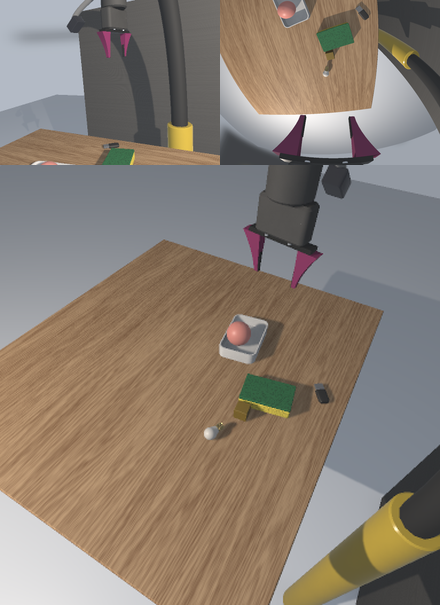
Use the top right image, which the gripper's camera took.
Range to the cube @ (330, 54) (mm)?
360 mm
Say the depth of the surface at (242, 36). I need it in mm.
325 mm
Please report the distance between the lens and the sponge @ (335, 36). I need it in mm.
321 mm
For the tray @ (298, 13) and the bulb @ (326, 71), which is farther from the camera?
the bulb
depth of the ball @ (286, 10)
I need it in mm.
241 mm
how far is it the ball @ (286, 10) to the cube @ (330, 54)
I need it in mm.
199 mm
